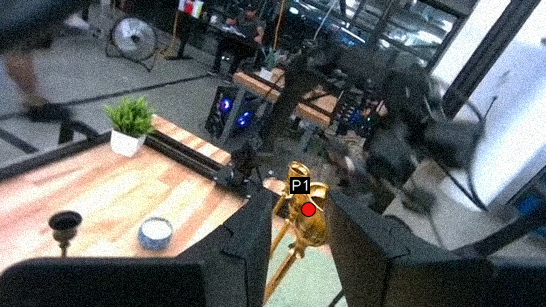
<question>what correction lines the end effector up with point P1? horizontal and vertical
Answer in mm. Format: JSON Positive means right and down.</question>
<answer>{"right_mm": 9, "down_mm": 29}</answer>
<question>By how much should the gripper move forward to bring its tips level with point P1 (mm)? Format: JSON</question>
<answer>{"estimate_mm": 44}</answer>
